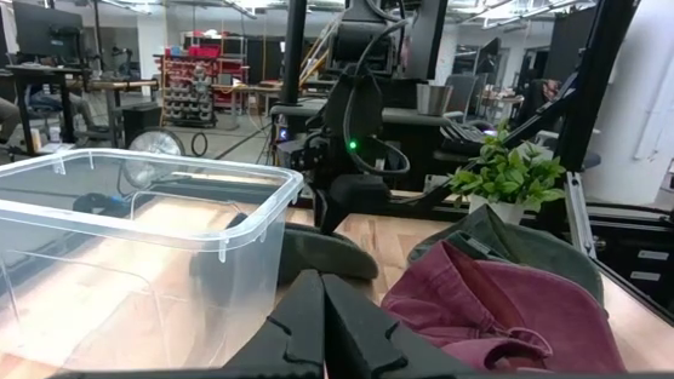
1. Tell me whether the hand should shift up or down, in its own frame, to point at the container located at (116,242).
Down
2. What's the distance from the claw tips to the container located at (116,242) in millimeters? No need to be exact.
Approx. 175 millimeters
